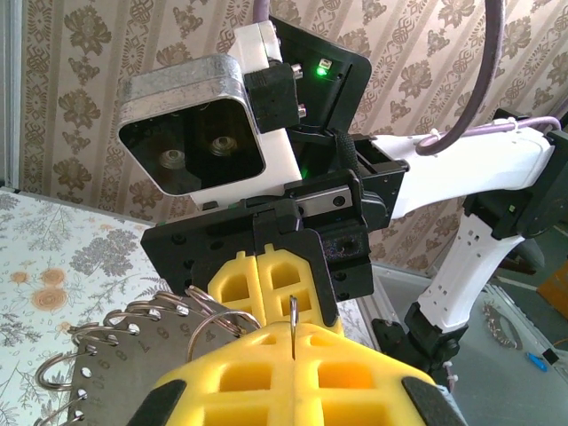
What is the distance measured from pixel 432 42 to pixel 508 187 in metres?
0.406

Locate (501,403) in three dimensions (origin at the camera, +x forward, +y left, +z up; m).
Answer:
(0.645, -0.405, -0.358)

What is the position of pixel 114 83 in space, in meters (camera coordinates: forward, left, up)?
(0.599, 0.300, 0.226)

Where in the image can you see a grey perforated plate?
(120, 377)

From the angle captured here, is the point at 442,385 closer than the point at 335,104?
No

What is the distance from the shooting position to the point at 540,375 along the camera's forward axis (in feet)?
2.502

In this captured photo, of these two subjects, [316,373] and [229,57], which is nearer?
[316,373]

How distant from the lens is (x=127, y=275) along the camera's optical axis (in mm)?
552

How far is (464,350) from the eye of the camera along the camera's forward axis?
0.734 metres

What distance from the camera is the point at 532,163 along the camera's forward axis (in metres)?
0.332

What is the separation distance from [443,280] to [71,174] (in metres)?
0.700

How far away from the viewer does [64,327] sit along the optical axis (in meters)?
0.444

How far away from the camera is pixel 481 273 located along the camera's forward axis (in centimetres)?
46.7

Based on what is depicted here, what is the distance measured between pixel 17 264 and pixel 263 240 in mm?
520

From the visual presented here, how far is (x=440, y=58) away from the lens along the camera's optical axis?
64.8 cm

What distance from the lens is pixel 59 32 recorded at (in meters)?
0.547

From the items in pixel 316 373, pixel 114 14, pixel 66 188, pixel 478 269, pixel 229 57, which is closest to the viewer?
pixel 316 373

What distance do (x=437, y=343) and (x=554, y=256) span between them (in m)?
3.529
